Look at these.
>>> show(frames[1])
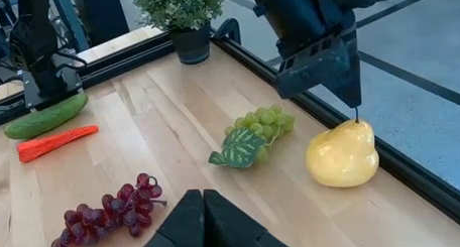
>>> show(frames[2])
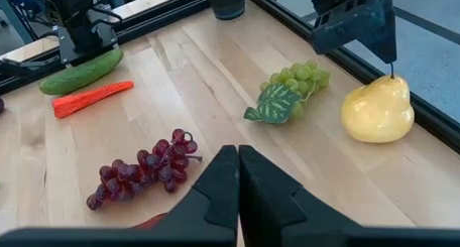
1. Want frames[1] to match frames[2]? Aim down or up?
down
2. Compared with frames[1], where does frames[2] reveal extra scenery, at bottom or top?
bottom
